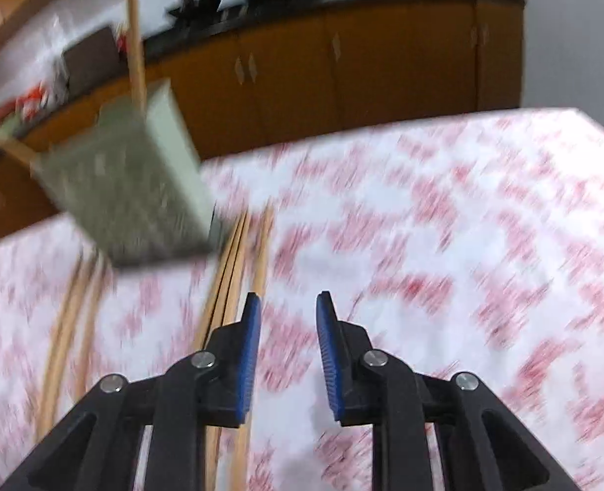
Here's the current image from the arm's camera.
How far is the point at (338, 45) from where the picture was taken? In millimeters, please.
1124 mm
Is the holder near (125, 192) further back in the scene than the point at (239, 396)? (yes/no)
yes
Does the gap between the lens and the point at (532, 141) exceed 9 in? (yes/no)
yes
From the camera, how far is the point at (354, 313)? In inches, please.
8.0 in
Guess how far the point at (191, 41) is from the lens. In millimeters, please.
1020 mm
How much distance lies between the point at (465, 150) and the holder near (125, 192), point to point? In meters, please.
0.357 m
